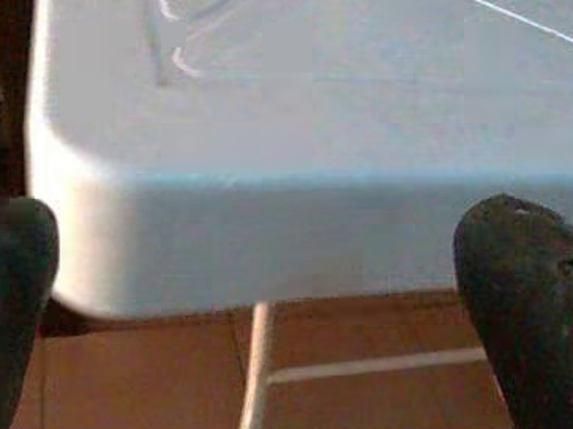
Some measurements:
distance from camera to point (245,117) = 14.7 cm
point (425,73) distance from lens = 17.7 cm
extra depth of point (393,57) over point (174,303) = 3.8 cm
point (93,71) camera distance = 14.8 cm
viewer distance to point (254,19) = 18.1 cm
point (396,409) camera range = 88.7 cm
